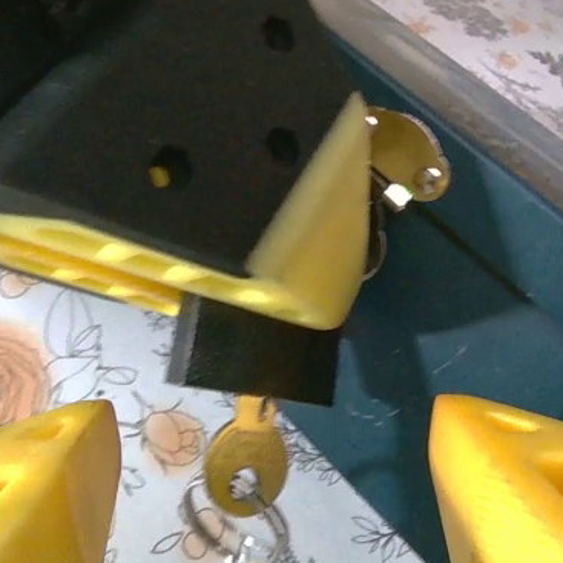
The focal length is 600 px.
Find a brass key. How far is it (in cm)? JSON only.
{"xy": [238, 459], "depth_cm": 10.6}
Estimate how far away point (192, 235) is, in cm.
7.4
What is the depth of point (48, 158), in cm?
6.6
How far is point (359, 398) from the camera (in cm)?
15.9
